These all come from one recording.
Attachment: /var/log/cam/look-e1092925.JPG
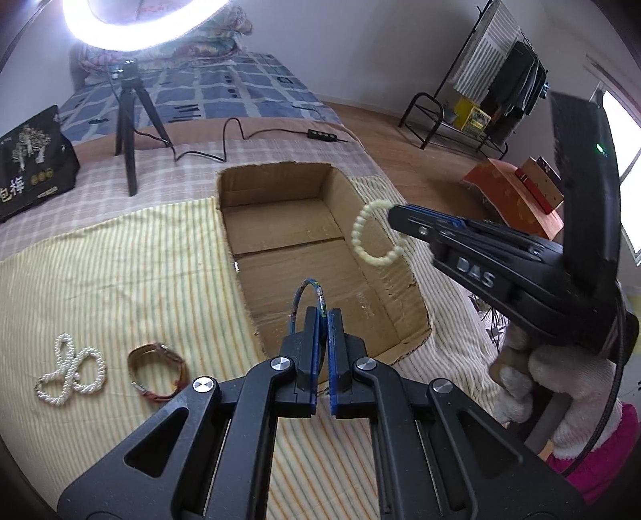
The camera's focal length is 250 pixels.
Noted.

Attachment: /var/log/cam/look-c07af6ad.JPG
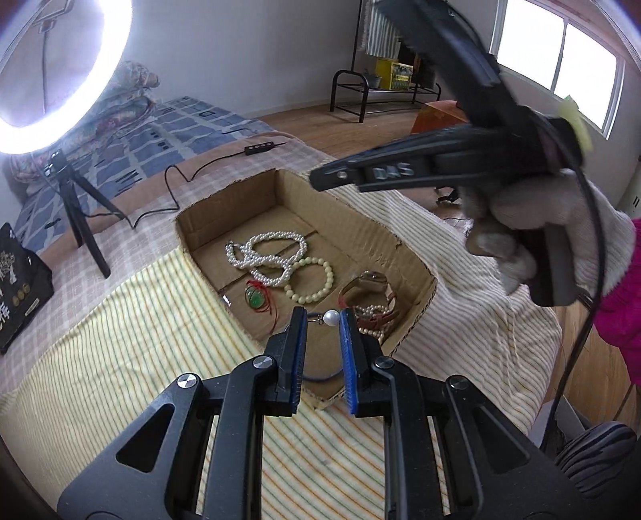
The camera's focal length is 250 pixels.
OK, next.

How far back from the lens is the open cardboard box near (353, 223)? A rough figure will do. 288 millimeters
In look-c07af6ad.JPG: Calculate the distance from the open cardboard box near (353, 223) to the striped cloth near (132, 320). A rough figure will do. 291 millimeters
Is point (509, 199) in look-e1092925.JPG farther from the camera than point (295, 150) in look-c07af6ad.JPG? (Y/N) Y
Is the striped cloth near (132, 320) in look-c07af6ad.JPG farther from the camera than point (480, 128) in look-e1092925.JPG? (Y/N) N
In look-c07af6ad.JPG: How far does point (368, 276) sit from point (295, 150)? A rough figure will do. 362 millimeters
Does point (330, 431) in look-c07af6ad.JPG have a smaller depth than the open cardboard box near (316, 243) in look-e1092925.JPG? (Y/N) Y
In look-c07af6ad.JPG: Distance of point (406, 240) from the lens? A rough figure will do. 342 millimeters
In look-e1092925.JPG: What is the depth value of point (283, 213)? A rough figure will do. 329 millimeters
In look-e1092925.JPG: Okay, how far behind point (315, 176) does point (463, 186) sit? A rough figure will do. 1126 millimeters
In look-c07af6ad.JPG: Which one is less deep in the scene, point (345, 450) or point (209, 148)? Point (345, 450)
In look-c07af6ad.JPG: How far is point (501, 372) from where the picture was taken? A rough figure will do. 210 millimeters
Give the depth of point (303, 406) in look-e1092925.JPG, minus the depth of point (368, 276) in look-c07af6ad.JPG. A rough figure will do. -190 millimeters
